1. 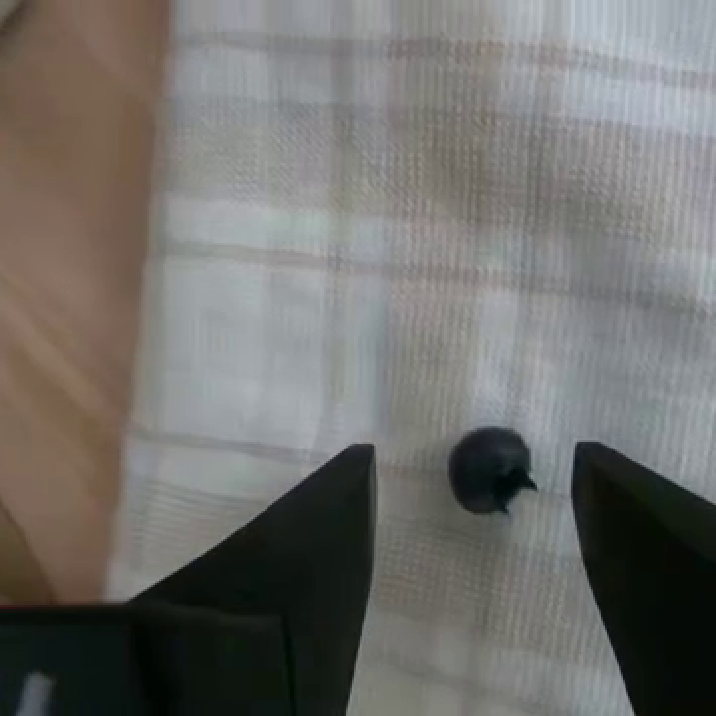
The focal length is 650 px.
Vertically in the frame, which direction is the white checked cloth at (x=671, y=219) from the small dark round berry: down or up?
up
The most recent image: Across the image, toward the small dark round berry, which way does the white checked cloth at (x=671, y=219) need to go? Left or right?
left
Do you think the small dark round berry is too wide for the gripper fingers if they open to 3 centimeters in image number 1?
no
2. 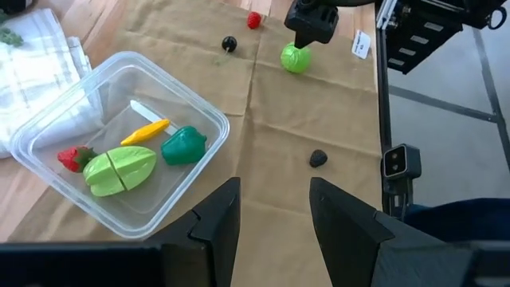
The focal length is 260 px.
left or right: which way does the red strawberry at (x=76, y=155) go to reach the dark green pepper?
right
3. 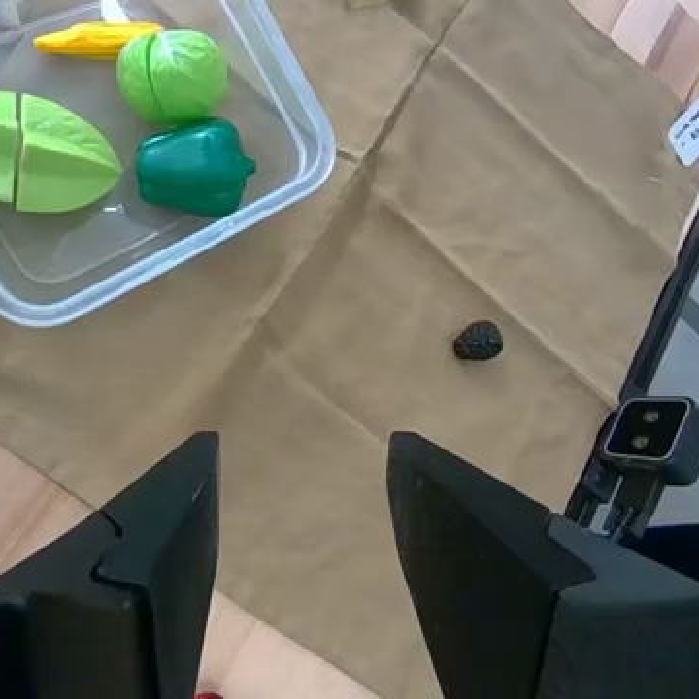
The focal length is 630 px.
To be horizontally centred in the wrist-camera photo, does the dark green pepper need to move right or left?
right
